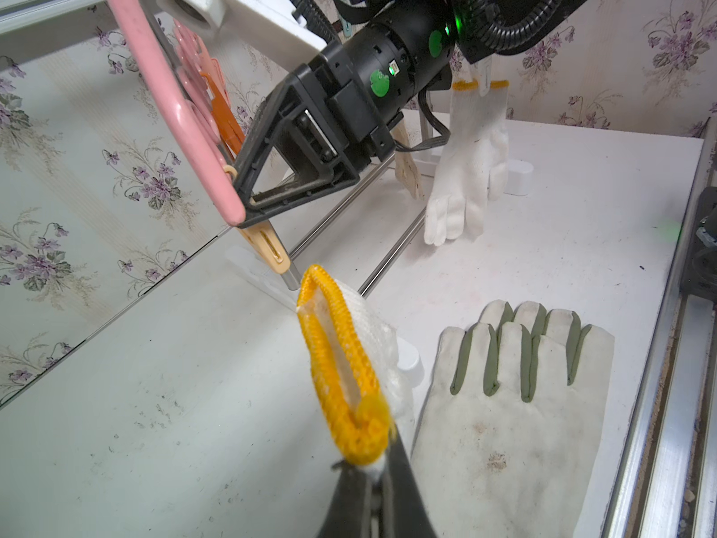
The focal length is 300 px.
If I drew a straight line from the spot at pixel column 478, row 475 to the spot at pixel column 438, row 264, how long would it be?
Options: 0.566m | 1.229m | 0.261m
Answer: 0.261m
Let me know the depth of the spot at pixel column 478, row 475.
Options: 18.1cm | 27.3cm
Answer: 27.3cm
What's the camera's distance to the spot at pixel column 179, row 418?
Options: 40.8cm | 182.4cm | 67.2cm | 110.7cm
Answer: 40.8cm
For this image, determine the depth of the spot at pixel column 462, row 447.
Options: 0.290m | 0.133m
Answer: 0.290m
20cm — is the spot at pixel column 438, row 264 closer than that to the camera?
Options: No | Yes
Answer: No
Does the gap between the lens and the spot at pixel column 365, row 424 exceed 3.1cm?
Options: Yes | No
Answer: Yes
